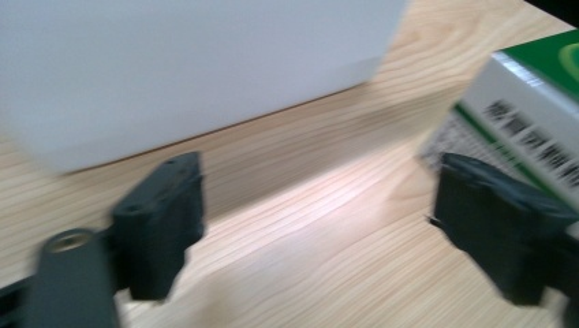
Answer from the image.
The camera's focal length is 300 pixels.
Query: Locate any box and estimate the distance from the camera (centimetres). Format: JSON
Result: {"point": [533, 103], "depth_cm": 11}
